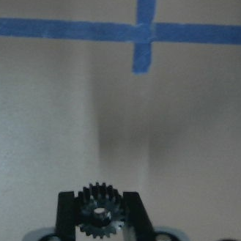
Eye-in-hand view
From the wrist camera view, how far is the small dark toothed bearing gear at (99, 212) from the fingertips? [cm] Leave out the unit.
1.1
